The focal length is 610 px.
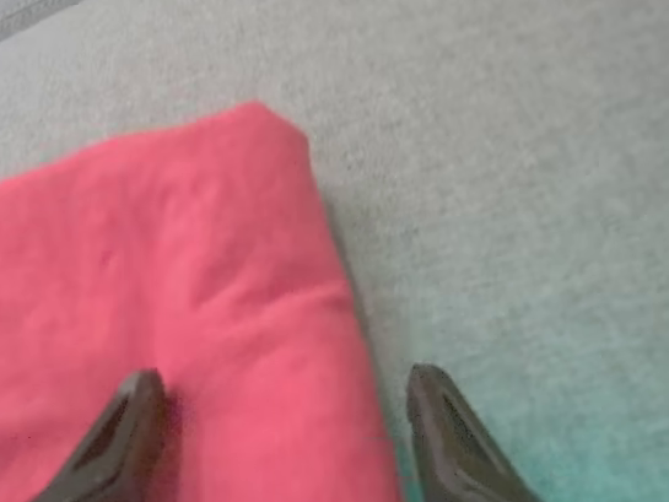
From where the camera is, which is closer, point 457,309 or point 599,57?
point 457,309

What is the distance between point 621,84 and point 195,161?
9.5cm

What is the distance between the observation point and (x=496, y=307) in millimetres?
117

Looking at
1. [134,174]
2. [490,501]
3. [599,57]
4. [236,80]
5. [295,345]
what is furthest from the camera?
[236,80]

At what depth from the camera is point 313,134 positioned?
162 millimetres

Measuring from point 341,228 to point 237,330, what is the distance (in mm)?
43

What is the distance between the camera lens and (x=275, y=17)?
0.211 metres

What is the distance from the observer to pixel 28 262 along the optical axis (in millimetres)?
126

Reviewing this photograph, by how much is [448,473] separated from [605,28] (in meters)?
0.125

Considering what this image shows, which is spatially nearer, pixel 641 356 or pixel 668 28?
pixel 641 356

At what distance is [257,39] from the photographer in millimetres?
204

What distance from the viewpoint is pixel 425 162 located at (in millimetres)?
145

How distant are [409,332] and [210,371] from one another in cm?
3.9

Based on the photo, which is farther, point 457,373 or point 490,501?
point 457,373

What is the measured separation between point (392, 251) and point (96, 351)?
64 mm

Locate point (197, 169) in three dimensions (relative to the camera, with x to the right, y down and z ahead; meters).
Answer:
(-0.028, -0.016, 0.123)

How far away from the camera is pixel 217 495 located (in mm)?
88

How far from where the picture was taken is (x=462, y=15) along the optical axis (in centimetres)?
18.0

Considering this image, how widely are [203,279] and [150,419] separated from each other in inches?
1.14

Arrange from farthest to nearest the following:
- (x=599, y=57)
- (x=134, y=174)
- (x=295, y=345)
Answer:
1. (x=599, y=57)
2. (x=134, y=174)
3. (x=295, y=345)

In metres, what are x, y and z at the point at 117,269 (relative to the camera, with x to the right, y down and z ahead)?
(-0.044, 0.004, 0.120)

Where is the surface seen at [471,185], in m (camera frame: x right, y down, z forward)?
(0.029, -0.014, 0.137)

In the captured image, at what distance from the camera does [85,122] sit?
202mm
